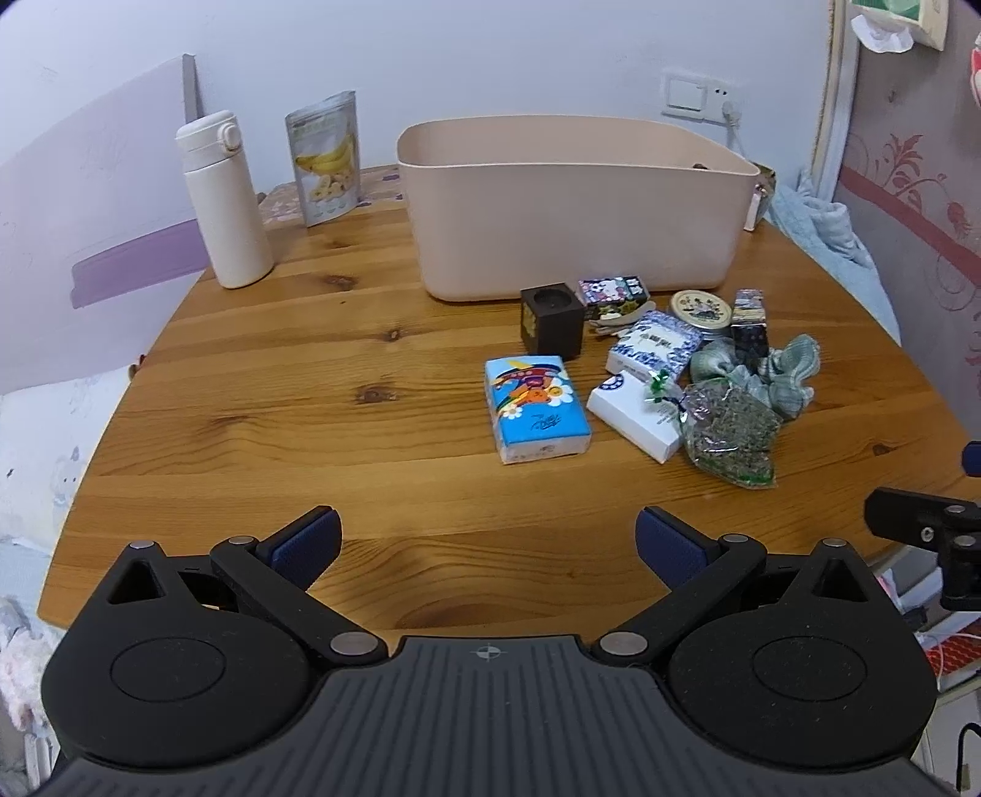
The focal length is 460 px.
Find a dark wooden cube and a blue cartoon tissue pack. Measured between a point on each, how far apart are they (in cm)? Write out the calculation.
Dark wooden cube: at (553, 314), depth ≈ 28.4 cm
Blue cartoon tissue pack: at (536, 411), depth ≈ 25.2 cm
Offset in the image plane ≈ 6.2 cm
Depth offset = 28.4 − 25.2 = 3.2 cm
Straight-line distance = √(offset in the image plane² + depth offset²) = √(6.2² + 3.2²) = 7.0 cm
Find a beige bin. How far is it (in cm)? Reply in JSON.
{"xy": [515, 203], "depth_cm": 29.9}
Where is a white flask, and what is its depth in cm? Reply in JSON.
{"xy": [213, 156], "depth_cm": 30.5}
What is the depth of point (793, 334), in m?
0.333
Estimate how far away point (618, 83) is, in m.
0.641
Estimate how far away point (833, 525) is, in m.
0.206
